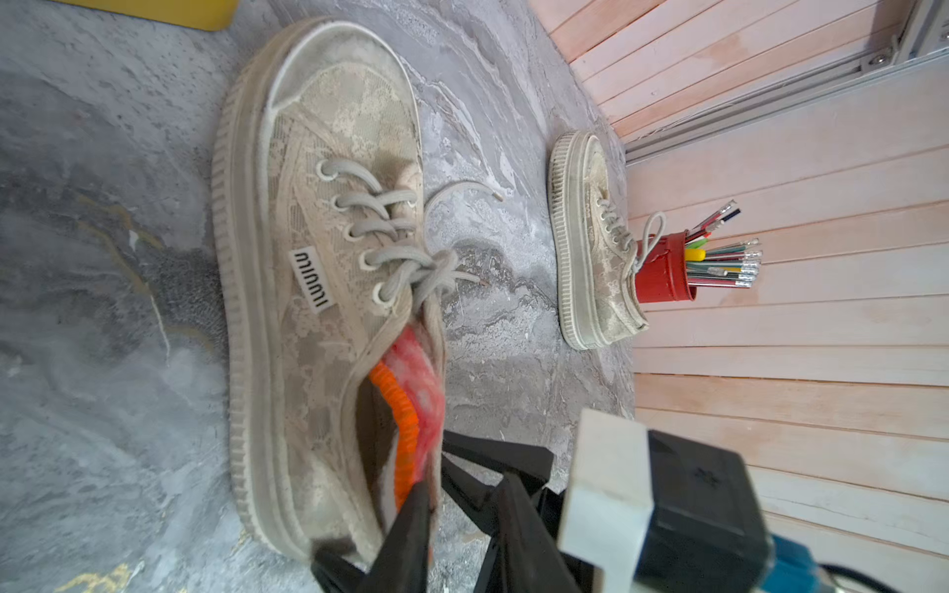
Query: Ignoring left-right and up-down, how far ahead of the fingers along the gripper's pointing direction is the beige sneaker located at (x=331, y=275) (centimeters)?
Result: Approximately 6 centimeters.
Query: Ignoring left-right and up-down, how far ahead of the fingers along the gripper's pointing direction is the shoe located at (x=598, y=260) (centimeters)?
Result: Approximately 29 centimeters.
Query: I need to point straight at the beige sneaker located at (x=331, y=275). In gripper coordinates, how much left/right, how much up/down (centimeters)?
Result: The gripper should go 6 centimeters to the left and 4 centimeters up.
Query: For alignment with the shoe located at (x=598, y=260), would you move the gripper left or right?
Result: Right for the shoe located at (x=598, y=260).
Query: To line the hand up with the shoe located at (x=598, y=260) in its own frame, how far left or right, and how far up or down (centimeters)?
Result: Aligning the claw with the shoe located at (x=598, y=260) in the tool frame takes 15 centimeters to the right and 4 centimeters down.
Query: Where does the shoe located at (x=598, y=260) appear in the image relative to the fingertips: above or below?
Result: In the image, the shoe located at (x=598, y=260) is above the fingertips.
